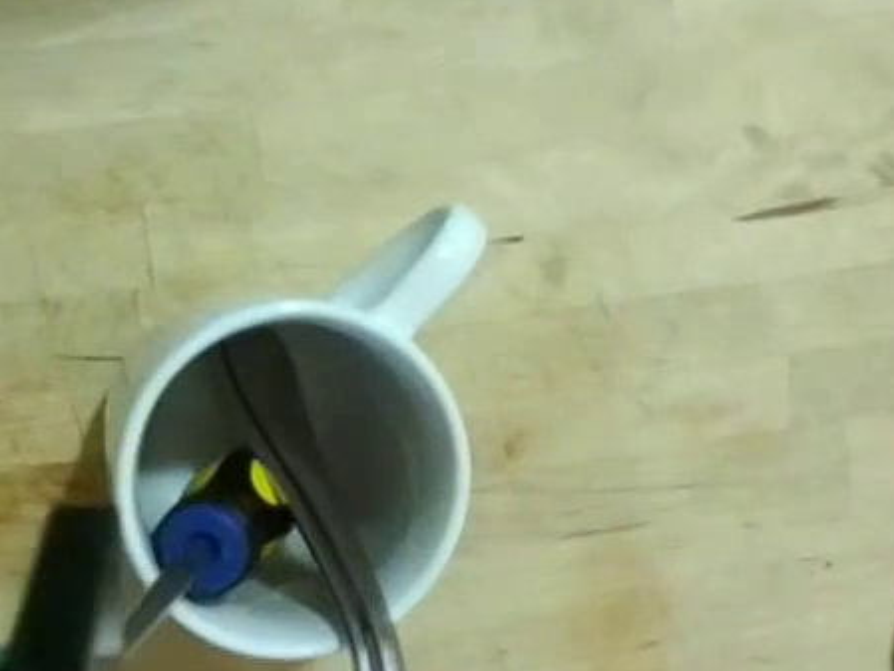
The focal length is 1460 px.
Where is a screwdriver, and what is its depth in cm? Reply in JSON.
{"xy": [225, 520], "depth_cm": 32.3}
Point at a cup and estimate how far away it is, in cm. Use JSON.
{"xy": [385, 411], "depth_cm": 37.2}
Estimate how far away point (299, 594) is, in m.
0.353
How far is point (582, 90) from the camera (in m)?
0.427
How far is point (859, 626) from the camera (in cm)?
46.3
